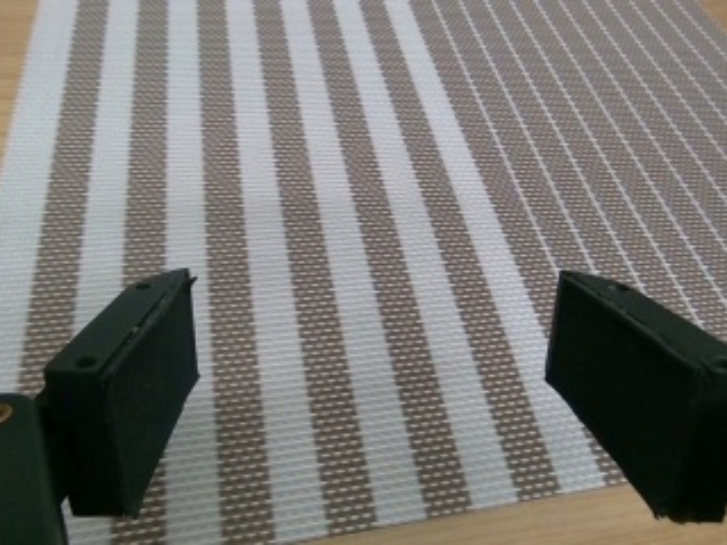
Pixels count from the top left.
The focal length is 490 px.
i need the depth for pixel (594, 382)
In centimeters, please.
Maybe 8.5 cm.
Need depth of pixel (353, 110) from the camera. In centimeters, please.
Pixel (353, 110) sits about 17.5 cm away.
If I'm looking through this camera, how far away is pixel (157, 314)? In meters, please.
It's 0.076 m away.
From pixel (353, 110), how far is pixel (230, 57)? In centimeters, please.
Just about 5.1 cm.
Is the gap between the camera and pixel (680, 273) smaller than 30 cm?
Yes
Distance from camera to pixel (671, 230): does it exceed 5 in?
Yes
